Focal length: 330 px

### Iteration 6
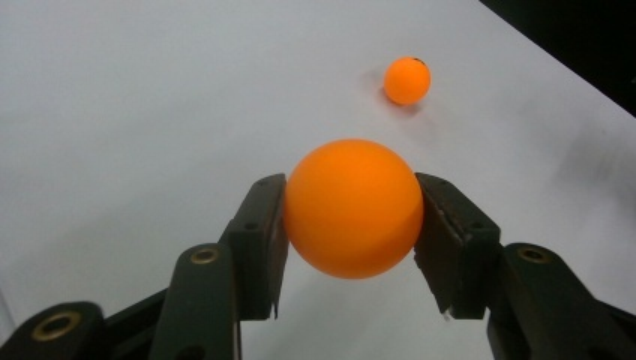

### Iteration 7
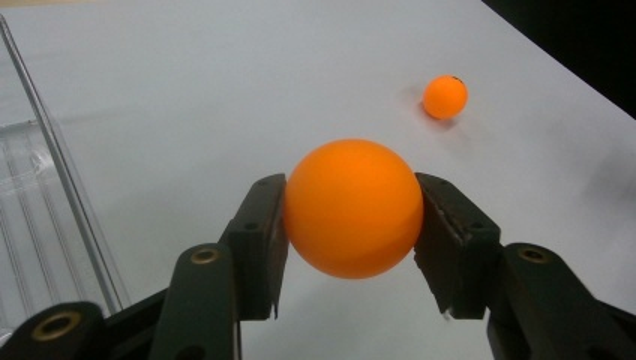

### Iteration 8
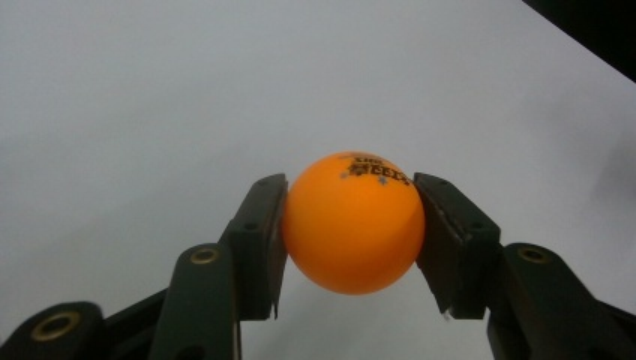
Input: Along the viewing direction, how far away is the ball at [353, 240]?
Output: Around 6.7 cm.
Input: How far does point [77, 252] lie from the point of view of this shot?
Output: 15.7 cm or so.
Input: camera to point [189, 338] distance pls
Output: It's 4.8 cm away.
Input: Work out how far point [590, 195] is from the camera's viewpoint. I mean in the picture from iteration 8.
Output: Approximately 27.7 cm.
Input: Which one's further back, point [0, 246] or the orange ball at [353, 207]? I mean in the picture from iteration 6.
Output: Point [0, 246] is further.
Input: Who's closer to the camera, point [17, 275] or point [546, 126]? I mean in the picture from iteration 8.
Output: The closer one is point [17, 275].
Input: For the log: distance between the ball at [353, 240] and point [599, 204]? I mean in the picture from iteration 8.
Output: That's roughly 31.1 cm.
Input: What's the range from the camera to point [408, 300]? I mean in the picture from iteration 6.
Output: Somewhere near 20.1 cm.
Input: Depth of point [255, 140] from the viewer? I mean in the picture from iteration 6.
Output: Its depth is about 23.1 cm.
